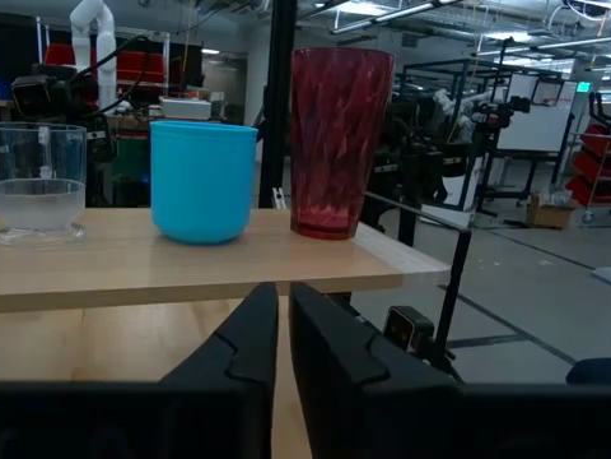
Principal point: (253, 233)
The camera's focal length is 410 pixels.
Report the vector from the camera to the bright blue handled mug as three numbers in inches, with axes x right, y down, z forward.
-1.4, -2.3, 11.8
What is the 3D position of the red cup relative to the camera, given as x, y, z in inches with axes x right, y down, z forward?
2.8, -4.9, 12.7
